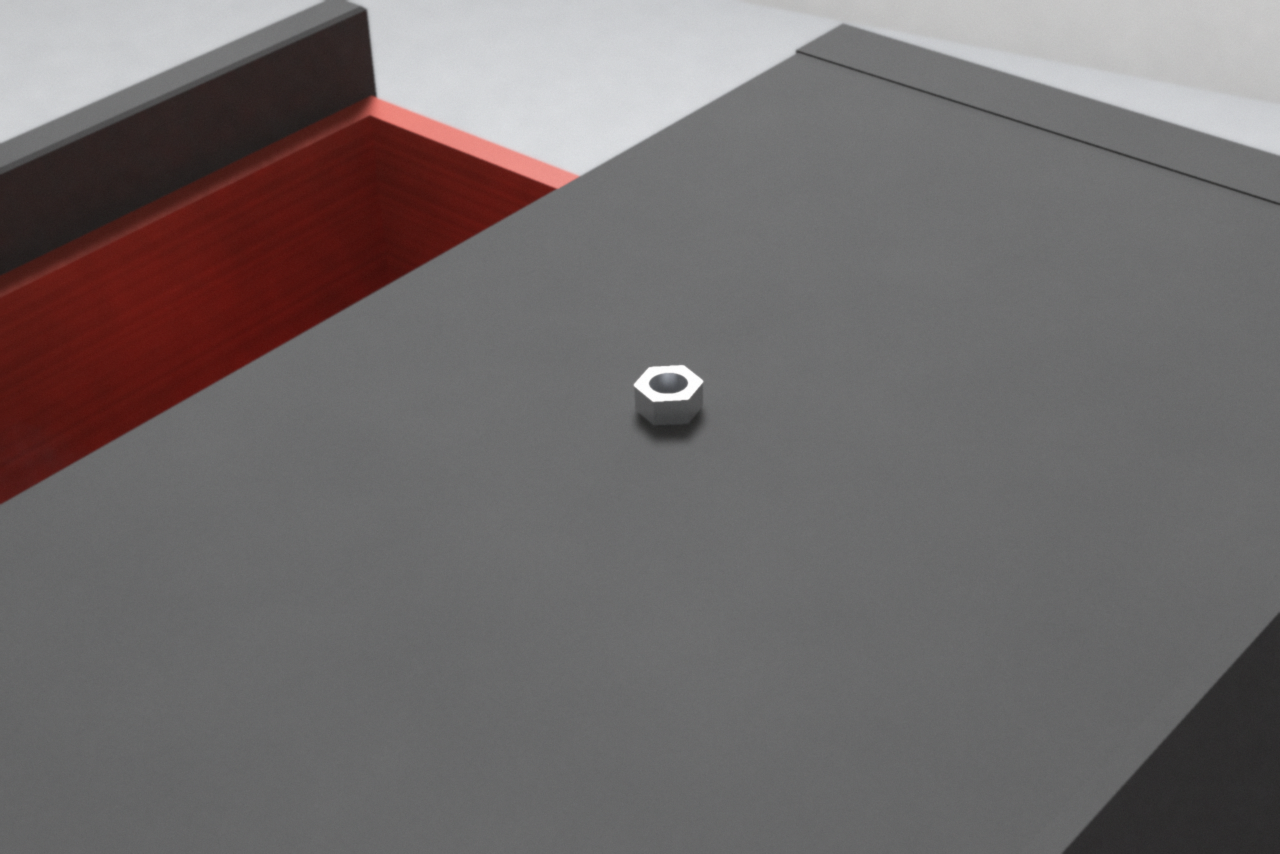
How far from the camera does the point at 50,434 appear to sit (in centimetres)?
48.3

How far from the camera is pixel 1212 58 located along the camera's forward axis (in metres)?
3.271

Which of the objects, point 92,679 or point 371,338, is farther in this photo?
point 371,338

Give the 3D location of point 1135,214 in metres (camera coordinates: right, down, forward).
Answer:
(0.092, -0.040, 0.385)

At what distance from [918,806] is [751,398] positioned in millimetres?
95

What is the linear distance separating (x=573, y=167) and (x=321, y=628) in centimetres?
288.9

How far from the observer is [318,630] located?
0.294m

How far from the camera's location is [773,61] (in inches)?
135.40

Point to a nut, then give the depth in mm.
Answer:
[668,395], 331 mm

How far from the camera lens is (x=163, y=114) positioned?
1.591 feet

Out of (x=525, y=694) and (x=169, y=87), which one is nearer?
(x=525, y=694)

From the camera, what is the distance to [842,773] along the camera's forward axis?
10.53 inches

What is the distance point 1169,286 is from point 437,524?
0.458 ft

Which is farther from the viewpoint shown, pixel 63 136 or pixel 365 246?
pixel 365 246

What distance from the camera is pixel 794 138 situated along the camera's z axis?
1.358 ft

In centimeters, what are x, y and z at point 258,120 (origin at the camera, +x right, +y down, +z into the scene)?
(-9.4, -7.6, 50.9)

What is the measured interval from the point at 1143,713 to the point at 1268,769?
0.054 metres

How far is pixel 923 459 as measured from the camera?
1.061 feet
